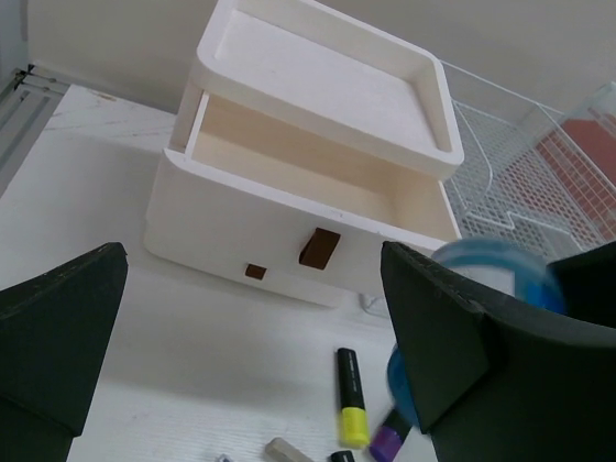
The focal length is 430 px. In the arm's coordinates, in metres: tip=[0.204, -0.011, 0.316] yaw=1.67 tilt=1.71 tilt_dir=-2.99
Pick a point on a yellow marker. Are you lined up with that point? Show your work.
Yellow marker: at (353, 420)
Where the gripper would land if it went straight down: below the picture
Offset right in the picture: about 0.218 m
Offset up in the picture: about 0.077 m
Picture right, in the arm's axes = (cos(yaw), sin(yaw)) = (cos(1.67), sin(1.67)) = (-0.099, 0.995)
Picture up, in the arm's axes = (-sin(yaw), cos(yaw)) = (-0.995, -0.099)
Move = offset right * picture right + offset up * picture up = 0.218 * (-0.099, 0.995) + 0.077 * (-0.995, -0.099) = (-0.098, 0.209) m
New position = tip + move = (0.204, -0.011) + (-0.098, 0.209) = (0.106, 0.198) m
Length of the move = sqrt((-0.098)^2 + 0.209^2) = 0.231 m
Lined up (within 0.02 m)? 0.231 >= 0.02, so no
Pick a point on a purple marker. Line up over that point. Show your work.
Purple marker: at (387, 442)
Where the gripper would land if it went straight down: below the picture
Offset right in the picture: about 0.254 m
Offset up in the picture: about 0.059 m
Picture right, in the arm's axes = (cos(yaw), sin(yaw)) = (cos(1.67), sin(1.67)) = (-0.099, 0.995)
Picture up, in the arm's axes = (-sin(yaw), cos(yaw)) = (-0.995, -0.099)
Move = offset right * picture right + offset up * picture up = 0.254 * (-0.099, 0.995) + 0.059 * (-0.995, -0.099) = (-0.084, 0.247) m
New position = tip + move = (0.204, -0.011) + (-0.084, 0.247) = (0.120, 0.236) m
Length of the move = sqrt((-0.084)^2 + 0.247^2) = 0.261 m
Already lined up (within 0.02 m)? 0.261 >= 0.02, so no
